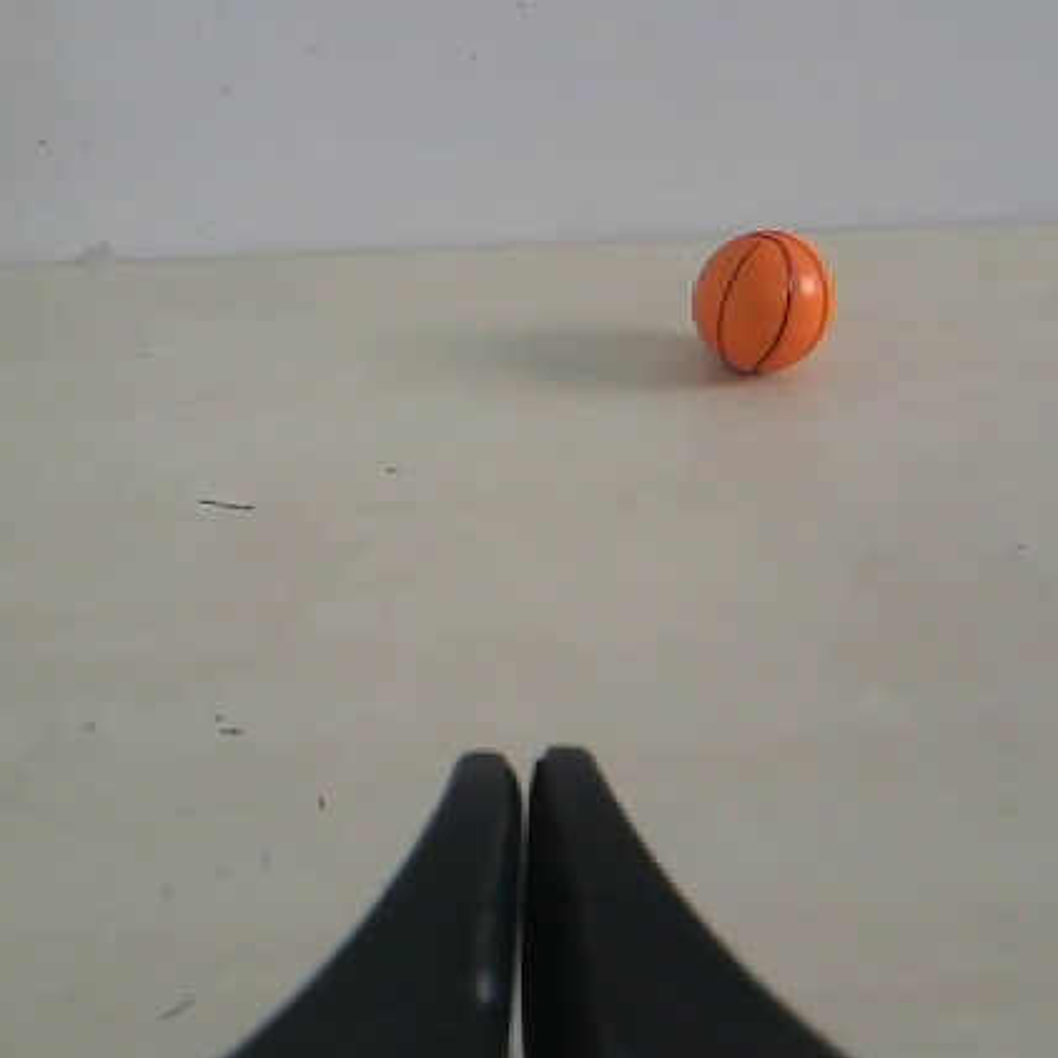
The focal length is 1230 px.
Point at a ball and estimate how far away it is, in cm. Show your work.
Position in the image: (763, 297)
Endpoints: (712, 351), (813, 250)
Apparent span = √((813 − 712)² + (351 − 250)²) = 143 px
Real span ≈ 5.9 cm
Distance from the camera = focal length × real span / apparent span = 1230 × 5.9 / 143 = 50.7 cm
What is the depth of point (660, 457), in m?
0.49
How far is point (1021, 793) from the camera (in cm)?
34.1
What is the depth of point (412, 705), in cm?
37.7
